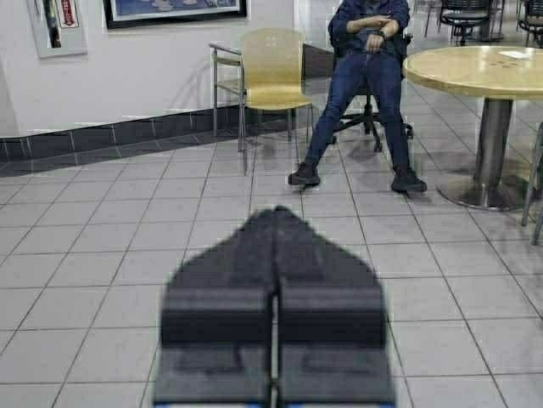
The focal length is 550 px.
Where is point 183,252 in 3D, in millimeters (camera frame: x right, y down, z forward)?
(-493, 277, 2422)

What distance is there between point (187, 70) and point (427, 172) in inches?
66.29

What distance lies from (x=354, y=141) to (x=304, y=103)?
2.030 ft

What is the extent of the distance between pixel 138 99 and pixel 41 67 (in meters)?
0.600

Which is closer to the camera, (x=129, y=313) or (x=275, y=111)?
(x=129, y=313)

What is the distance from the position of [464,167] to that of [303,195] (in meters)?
0.994

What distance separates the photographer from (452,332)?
1.878 metres

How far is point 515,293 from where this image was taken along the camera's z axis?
206.4 centimetres

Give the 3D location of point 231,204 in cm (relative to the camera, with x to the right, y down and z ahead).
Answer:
(-33.0, 7.3, 281.9)

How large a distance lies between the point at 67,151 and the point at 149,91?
656 mm

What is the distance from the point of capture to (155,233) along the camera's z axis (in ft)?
8.487

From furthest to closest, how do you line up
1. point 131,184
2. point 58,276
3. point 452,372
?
point 131,184 > point 58,276 > point 452,372

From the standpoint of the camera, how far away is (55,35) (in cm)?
325.6

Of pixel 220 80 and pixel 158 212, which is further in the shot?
pixel 220 80

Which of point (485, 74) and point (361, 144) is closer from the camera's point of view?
point (485, 74)

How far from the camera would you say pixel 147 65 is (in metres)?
3.506

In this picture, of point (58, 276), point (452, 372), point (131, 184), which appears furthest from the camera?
point (131, 184)

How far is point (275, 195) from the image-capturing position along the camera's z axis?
288.6 centimetres

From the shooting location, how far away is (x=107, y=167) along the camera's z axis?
3.323 m

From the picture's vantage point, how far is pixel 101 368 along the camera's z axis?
180.1 centimetres

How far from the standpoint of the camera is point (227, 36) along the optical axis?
11.854 ft

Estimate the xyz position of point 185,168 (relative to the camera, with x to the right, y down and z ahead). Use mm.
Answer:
(-656, -127, 3272)

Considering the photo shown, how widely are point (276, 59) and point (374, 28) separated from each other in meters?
0.604
